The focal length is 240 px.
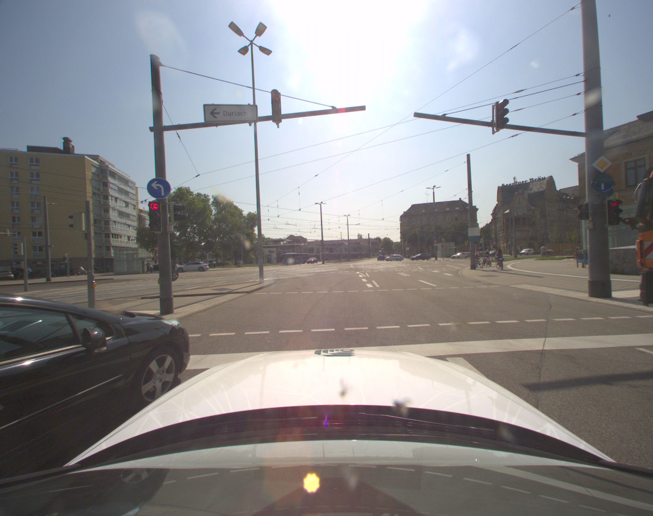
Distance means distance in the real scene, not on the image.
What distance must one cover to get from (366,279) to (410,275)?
417 centimetres

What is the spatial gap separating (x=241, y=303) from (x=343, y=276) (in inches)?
447

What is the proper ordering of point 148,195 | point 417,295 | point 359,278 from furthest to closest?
1. point 359,278
2. point 417,295
3. point 148,195

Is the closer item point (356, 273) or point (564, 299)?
point (564, 299)

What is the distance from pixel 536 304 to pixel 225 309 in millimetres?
9482

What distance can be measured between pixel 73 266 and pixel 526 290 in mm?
68087

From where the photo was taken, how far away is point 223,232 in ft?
204

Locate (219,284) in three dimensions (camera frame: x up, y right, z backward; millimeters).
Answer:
(-1753, -7017, -15356)

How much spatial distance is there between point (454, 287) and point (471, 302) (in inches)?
161

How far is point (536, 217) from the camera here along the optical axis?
79810mm

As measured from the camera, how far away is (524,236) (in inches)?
3023

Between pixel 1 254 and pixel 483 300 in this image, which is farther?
pixel 1 254

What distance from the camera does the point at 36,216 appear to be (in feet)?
149

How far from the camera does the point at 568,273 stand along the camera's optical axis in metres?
14.3

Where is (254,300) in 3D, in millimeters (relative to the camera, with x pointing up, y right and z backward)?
(-1616, -2869, -9181)

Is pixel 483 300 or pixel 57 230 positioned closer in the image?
pixel 483 300

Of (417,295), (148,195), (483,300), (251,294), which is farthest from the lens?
(251,294)

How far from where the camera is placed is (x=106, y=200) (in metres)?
52.2

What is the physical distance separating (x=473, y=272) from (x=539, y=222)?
83706mm

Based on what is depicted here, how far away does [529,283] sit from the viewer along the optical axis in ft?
39.7

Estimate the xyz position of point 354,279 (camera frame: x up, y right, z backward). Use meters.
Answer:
(-1.54, 1.61, -16.68)

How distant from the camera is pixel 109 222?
5214 centimetres

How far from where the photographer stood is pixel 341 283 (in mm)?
14240
